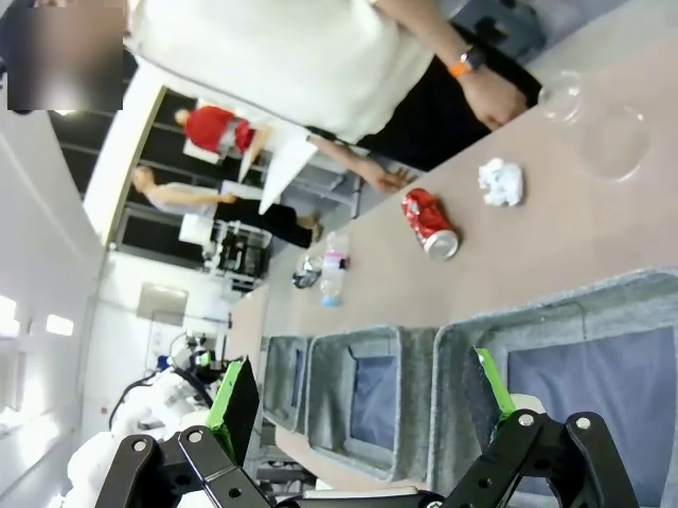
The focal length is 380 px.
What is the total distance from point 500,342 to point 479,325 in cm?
5.3

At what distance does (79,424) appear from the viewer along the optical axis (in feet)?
13.360

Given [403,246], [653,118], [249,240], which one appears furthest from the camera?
[249,240]

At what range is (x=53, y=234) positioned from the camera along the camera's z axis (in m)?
2.889

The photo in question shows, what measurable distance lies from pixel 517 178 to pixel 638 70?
207 mm

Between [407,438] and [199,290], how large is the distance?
17.480 ft

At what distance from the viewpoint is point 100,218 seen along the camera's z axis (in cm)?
493.4

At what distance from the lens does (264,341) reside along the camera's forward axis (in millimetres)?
1730

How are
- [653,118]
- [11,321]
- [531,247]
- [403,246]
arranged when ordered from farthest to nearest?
[11,321] → [403,246] → [531,247] → [653,118]

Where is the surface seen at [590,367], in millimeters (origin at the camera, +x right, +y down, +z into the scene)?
(243, 100, 305)

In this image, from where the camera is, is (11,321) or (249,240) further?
(249,240)

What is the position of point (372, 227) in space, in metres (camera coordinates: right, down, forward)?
(0.076, -0.075, 0.802)

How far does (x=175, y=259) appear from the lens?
5336mm

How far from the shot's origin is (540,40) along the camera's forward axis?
1538 millimetres

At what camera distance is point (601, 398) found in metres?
0.284

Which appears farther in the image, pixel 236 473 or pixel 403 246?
pixel 403 246

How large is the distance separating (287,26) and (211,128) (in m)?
3.471

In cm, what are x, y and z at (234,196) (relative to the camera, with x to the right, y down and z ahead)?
(-81.7, -53.9, 303.4)

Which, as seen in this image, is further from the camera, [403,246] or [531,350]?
[403,246]

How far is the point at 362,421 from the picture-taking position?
65.7 cm

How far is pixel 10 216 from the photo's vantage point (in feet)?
6.447

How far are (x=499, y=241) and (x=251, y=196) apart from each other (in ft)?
9.762

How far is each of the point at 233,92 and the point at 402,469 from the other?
0.651 m
